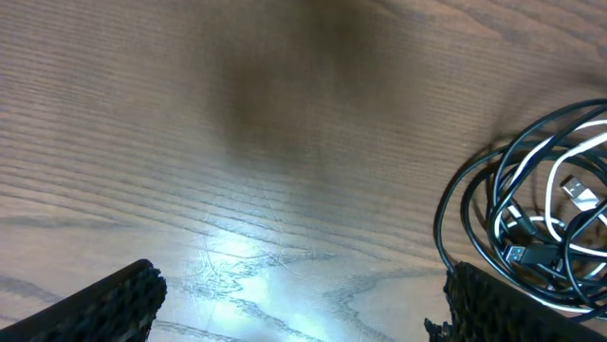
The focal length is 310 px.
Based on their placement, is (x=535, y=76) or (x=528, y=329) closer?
(x=528, y=329)

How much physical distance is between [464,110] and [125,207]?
0.259m

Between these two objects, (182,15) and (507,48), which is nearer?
(182,15)

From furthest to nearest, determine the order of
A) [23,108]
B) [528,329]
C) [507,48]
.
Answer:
[507,48], [23,108], [528,329]

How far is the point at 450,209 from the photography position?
0.781ft

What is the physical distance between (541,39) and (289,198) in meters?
0.227

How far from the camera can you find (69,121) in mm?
210

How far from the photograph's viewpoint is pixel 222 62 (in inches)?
8.50

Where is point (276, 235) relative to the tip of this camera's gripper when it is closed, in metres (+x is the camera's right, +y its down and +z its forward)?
(-0.021, 0.013, 0.133)

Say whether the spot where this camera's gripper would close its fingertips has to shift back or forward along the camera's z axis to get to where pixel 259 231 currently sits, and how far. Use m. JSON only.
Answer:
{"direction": "forward", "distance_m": 0.132}

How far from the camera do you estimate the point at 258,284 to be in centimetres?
23.0

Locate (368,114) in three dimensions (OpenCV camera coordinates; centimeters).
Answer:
(4.6, -4.2, 22.7)

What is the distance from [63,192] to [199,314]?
130 millimetres

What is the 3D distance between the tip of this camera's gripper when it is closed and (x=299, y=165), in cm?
13.6

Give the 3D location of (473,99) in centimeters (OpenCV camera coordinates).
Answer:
(12.8, -5.5, 23.3)

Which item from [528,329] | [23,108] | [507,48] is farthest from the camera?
[507,48]

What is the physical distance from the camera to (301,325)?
23.5cm

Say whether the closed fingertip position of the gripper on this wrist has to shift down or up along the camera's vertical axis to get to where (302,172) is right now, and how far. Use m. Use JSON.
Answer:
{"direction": "up", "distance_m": 0.033}

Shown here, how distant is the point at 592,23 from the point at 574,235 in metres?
0.163

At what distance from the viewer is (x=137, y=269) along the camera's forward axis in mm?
87

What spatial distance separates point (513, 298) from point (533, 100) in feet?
0.743

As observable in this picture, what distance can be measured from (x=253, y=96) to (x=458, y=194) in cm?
17.2

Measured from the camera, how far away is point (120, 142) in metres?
0.214

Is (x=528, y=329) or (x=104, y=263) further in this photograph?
(x=104, y=263)

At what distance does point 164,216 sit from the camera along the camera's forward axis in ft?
0.723

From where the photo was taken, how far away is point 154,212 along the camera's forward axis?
0.220 meters

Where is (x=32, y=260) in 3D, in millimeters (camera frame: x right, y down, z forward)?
(-193, 63, 215)
